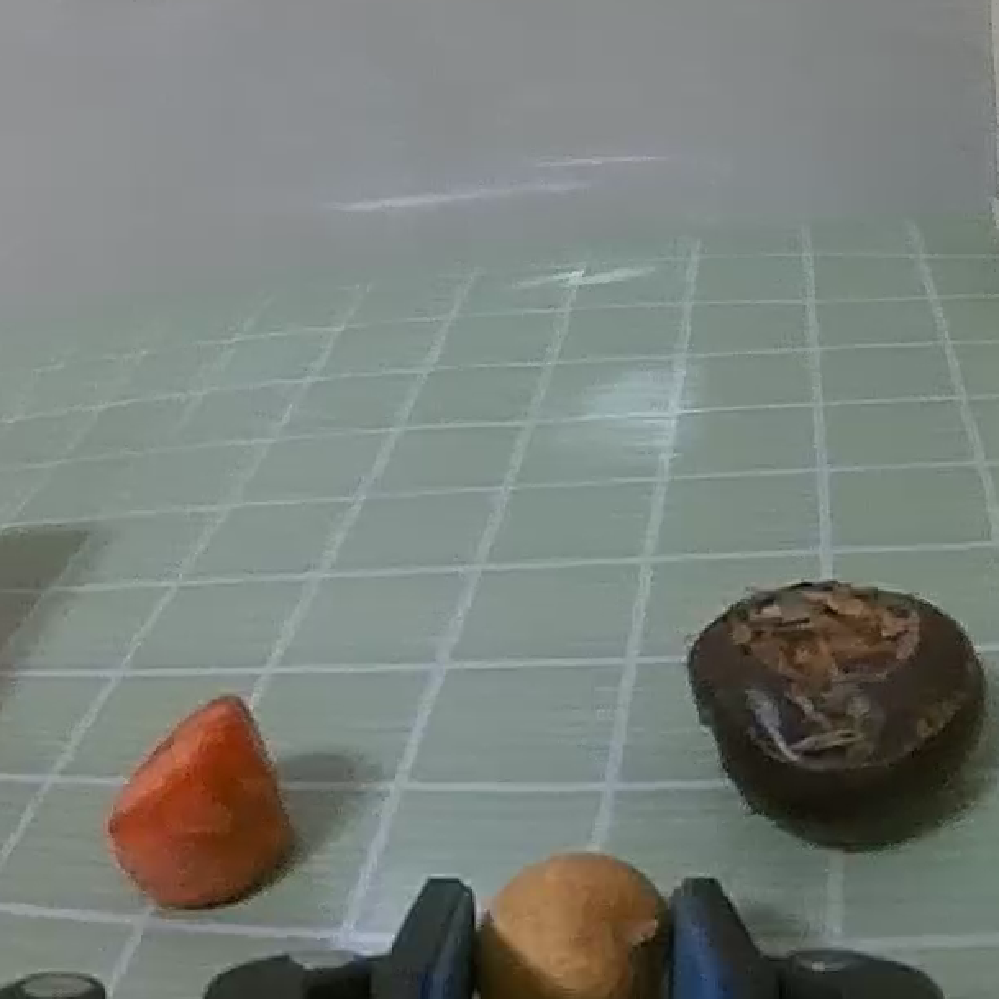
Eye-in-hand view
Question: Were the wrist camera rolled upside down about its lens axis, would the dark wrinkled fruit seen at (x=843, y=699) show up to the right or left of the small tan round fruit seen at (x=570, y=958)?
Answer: left

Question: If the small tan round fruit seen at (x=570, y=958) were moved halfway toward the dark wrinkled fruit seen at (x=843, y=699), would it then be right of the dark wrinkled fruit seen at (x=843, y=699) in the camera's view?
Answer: no

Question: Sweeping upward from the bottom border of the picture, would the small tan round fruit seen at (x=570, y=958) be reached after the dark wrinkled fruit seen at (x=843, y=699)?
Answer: no

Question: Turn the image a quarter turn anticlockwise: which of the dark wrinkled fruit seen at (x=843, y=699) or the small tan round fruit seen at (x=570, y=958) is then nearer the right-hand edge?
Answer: the small tan round fruit

